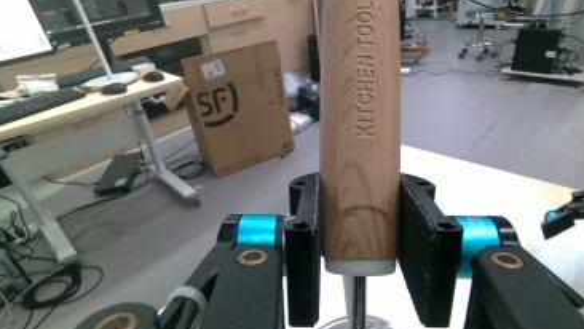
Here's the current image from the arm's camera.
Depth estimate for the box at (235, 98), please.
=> Roughly 182 cm from the viewpoint.
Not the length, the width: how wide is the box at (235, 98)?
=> That'd be about 53 cm.
